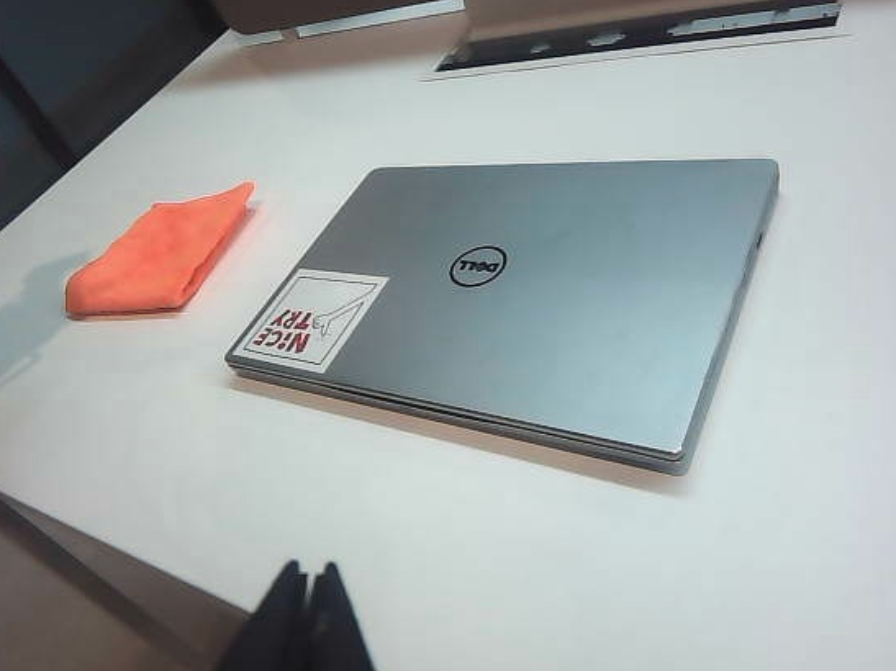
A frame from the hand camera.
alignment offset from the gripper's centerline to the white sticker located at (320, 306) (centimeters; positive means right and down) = -4.5, 20.3
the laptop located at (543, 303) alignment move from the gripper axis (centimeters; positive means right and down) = 10.0, 15.5
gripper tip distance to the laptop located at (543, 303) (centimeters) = 37.5
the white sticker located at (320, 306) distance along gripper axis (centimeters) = 39.9
